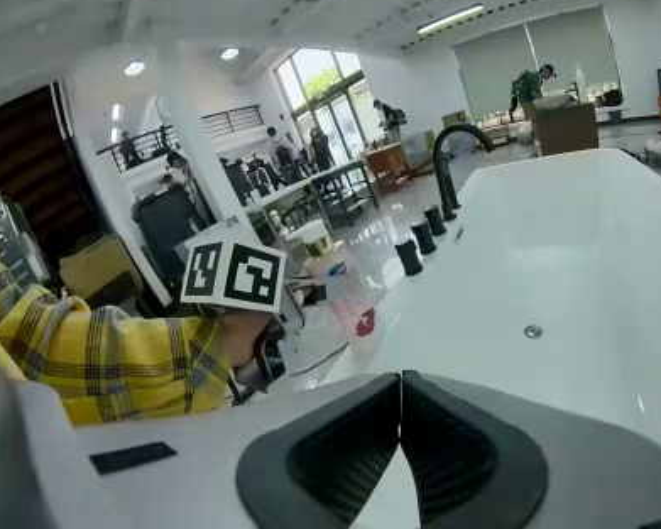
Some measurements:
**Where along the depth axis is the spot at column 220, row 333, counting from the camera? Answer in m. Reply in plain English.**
The spot at column 220, row 333 is at a depth of 0.275 m.

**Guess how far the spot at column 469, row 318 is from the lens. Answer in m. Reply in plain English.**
The camera sees the spot at column 469, row 318 at a depth of 0.694 m.

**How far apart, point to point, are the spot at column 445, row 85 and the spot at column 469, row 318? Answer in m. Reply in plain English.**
Taking depth into account, the spot at column 445, row 85 and the spot at column 469, row 318 are 5.970 m apart.

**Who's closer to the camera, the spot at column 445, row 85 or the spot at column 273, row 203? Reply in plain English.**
When the spot at column 445, row 85 and the spot at column 273, row 203 are compared by distance to the camera, the closer is the spot at column 273, row 203.

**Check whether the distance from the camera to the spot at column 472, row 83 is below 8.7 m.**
yes

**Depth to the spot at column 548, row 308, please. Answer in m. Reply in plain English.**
Along the camera's viewing axis, the spot at column 548, row 308 is 0.721 m out.

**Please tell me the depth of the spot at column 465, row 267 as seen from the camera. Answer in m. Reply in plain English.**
The distance from the camera to the spot at column 465, row 267 is 0.694 m.

